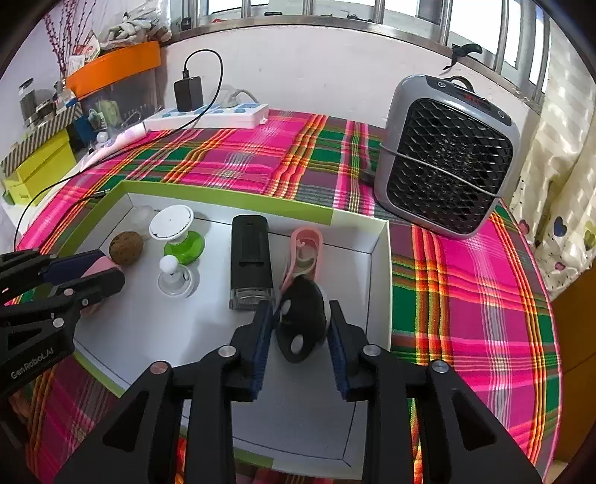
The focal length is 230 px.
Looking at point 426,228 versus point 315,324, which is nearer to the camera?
point 315,324

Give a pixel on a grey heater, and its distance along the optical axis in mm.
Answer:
(447, 156), 134 mm

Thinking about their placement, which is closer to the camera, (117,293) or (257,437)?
(257,437)

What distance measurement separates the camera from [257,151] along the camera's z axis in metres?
0.269

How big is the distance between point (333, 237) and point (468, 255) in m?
0.141

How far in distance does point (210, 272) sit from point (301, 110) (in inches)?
16.99

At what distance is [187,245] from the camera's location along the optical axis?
15.1 centimetres

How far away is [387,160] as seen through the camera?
16.4 centimetres

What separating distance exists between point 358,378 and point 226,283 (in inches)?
4.16

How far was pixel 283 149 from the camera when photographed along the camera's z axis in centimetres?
27.4

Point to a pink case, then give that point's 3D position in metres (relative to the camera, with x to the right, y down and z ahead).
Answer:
(305, 249), at (0.006, 0.000, 0.146)

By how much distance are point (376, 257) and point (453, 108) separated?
124 mm

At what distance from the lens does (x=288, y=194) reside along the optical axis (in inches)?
8.20

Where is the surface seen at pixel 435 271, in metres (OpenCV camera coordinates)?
(0.111, 0.017, 0.159)

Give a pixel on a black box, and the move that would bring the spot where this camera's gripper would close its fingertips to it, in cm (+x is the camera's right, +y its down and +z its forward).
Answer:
(249, 257), offset (-2.9, -3.2, 0.5)

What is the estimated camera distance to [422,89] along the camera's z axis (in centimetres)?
11.4

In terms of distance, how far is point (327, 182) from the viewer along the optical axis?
224 millimetres

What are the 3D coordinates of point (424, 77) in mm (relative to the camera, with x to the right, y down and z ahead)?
(94, -126, 112)

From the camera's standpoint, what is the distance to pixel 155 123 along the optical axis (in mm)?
330

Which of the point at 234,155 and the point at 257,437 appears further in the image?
the point at 234,155
